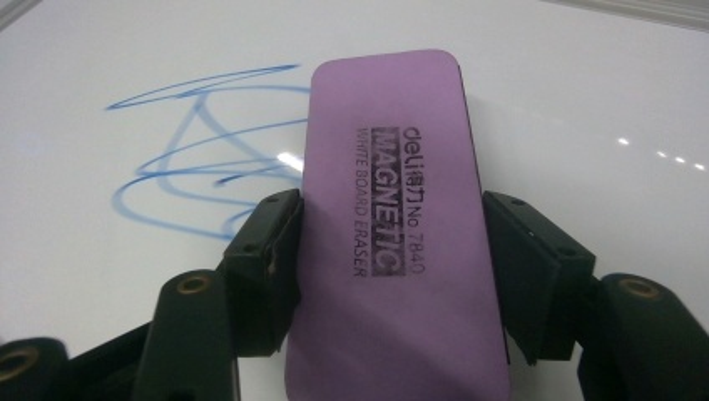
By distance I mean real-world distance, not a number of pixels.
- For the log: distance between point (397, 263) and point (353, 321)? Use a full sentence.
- Between point (397, 263) and point (353, 321), the distance is 16 millimeters.
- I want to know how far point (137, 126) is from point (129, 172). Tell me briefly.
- Straight-line distance, point (137, 126) to point (129, 172): 26 millimeters.
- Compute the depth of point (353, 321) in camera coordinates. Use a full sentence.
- The estimated depth of point (353, 321) from the camera is 78 millimeters.
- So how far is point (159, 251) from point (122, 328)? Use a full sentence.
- Between point (159, 251) and point (122, 328), the distance is 28 millimeters.
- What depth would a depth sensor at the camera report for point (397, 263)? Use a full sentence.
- Along the camera's viewing axis, point (397, 263) is 81 millimeters out.
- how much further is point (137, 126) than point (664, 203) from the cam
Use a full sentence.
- Behind point (664, 203), at a greater camera distance, sits point (137, 126), by 49 millimeters.
